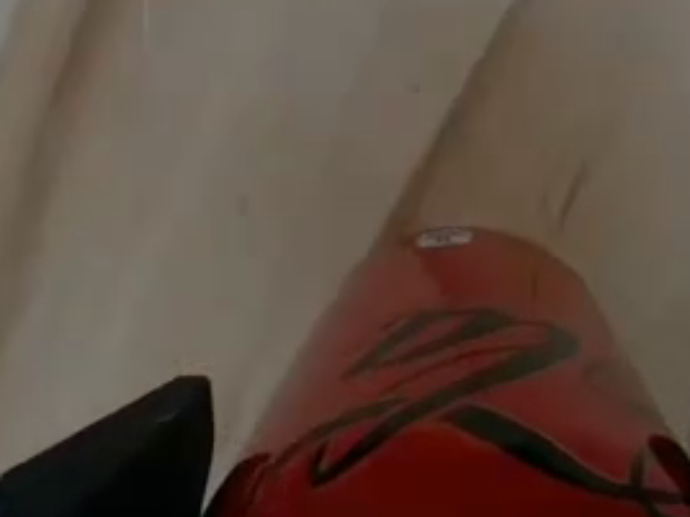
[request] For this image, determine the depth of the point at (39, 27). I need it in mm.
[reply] 185 millimetres.
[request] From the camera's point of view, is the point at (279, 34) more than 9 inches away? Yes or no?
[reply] No.
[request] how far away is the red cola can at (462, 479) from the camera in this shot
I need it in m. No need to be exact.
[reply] 0.07 metres.
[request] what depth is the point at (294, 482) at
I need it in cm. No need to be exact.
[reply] 8 centimetres.
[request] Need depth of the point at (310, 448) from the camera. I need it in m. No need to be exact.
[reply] 0.08 metres.
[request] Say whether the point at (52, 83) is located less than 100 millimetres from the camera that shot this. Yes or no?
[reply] No.
